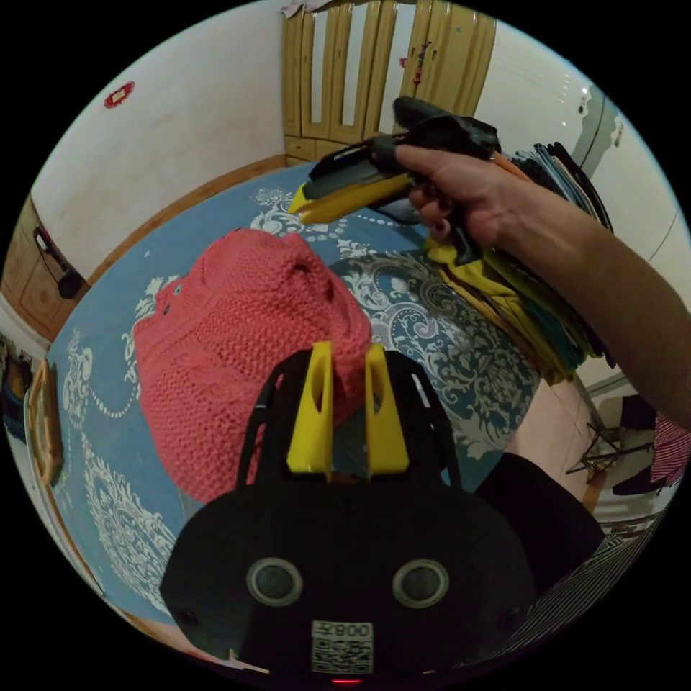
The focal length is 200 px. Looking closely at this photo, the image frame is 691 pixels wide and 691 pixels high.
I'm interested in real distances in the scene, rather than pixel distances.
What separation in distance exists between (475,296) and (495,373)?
0.20 m

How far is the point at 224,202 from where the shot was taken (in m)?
0.59

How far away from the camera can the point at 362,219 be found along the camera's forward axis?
567mm

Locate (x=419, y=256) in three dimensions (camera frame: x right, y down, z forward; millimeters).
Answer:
(203, -272, 515)

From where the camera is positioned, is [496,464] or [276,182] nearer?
[496,464]

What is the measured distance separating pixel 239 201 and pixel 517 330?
1.04 m

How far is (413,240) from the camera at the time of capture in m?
0.54

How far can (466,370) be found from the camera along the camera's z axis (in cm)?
39.1

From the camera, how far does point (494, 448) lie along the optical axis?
325 millimetres

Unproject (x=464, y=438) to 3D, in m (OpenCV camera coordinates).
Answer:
(0.226, 0.168, 0.334)

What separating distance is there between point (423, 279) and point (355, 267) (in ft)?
0.58

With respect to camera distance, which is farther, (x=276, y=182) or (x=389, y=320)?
(x=276, y=182)

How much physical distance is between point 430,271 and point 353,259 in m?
0.21

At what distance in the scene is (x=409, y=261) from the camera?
1.648 feet

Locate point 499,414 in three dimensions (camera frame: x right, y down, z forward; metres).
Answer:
(0.327, 0.134, 0.353)

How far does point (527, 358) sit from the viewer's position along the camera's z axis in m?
0.41

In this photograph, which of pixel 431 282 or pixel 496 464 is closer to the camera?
pixel 496 464

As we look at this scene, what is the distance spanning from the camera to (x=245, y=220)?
0.54 metres

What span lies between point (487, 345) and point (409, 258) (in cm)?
31.0

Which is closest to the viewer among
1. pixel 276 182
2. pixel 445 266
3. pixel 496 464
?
pixel 496 464

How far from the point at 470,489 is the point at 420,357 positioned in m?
0.29

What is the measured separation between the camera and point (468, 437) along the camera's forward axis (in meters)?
0.34

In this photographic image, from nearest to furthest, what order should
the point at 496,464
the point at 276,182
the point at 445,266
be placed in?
the point at 496,464, the point at 445,266, the point at 276,182
